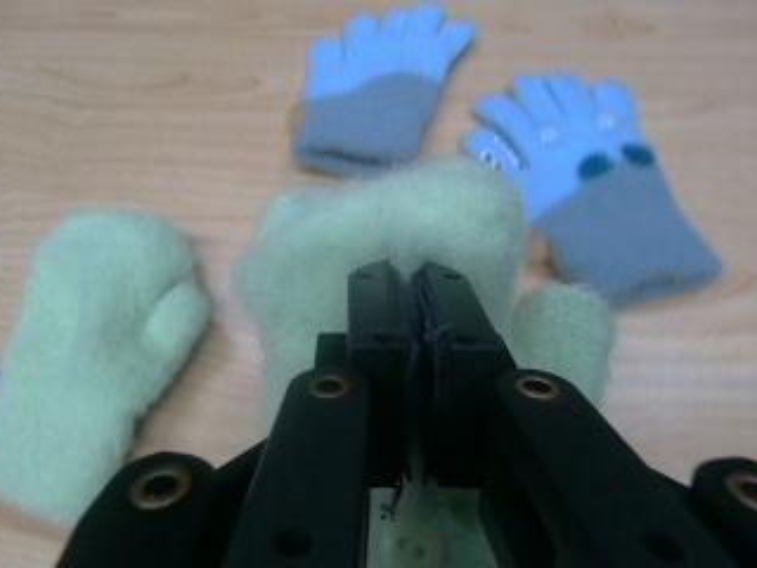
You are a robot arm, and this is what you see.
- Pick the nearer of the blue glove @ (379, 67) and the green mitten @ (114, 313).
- The green mitten.
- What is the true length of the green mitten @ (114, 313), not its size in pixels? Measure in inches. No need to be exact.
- 4in.
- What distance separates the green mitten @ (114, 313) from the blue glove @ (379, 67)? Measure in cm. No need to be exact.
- 18cm.
